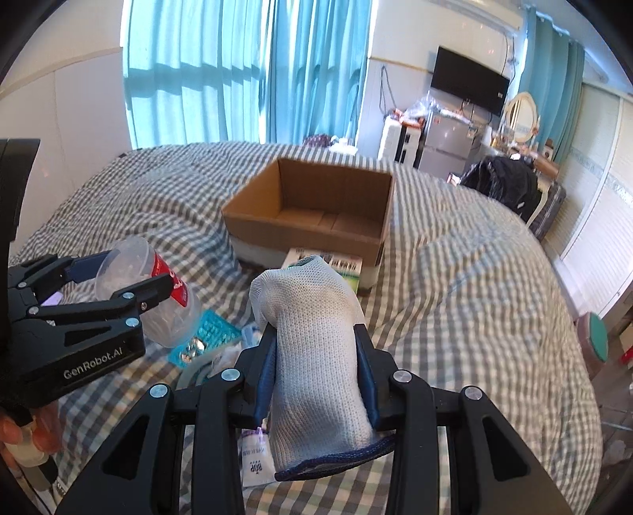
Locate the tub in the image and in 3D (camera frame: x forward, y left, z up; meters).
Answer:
(163, 322), at (0.160, 0.118, -0.044)

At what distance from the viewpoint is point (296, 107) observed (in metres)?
1.980

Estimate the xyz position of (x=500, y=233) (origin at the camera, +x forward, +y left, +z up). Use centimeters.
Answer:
(43.7, -42.1, 7.5)

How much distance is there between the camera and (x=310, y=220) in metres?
0.455

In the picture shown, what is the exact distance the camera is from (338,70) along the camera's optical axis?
169.0 cm

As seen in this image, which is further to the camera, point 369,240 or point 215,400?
point 369,240

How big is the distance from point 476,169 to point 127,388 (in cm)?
153.1

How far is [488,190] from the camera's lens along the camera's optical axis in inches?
42.01

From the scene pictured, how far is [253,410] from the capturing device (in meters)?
0.062

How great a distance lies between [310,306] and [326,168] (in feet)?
1.176

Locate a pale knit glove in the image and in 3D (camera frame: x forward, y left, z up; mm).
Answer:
[313,337], at (93, 1, -28)

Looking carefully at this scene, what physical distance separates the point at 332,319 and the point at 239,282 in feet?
0.966

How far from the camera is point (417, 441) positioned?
0.045 m

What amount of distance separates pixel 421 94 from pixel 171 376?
2.352m

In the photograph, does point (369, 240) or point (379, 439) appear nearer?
point (379, 439)

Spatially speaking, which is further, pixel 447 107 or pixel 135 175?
pixel 447 107

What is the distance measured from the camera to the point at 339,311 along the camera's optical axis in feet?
0.339

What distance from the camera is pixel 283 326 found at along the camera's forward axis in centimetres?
9.9

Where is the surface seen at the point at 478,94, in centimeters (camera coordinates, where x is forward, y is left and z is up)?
(136.1, -140.0, 147.9)
